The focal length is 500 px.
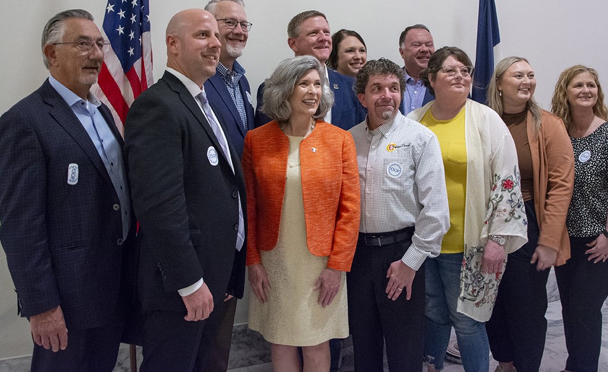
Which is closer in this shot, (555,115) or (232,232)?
(232,232)

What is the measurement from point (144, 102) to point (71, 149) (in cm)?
30

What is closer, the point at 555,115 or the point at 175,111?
the point at 175,111

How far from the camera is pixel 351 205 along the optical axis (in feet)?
7.02

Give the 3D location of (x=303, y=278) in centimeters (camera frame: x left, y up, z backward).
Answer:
(0, -40, -215)

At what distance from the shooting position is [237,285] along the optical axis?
81.2 inches

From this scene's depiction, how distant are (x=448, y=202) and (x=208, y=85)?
1.27 metres

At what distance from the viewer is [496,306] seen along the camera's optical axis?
2716 millimetres

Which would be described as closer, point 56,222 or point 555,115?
point 56,222

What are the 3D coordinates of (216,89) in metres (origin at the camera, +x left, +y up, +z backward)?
(0.43, 0.47, -2.43)

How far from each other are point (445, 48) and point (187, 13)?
4.19 ft

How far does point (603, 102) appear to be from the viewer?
9.49ft

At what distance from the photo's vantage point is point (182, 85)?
6.02 feet

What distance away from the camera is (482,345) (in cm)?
245

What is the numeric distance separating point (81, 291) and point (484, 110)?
6.29ft

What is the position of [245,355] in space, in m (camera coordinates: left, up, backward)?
(0.38, -1.09, -3.23)

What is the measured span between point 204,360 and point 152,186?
0.99m

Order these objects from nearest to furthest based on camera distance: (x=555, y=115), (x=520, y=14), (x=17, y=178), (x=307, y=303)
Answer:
(x=17, y=178) → (x=307, y=303) → (x=555, y=115) → (x=520, y=14)

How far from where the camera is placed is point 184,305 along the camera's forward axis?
1738 mm

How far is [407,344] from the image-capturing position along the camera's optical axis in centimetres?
222

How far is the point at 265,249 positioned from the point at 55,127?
37.4 inches

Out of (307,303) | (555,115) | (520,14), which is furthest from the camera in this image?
(520,14)

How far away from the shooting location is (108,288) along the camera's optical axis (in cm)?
177
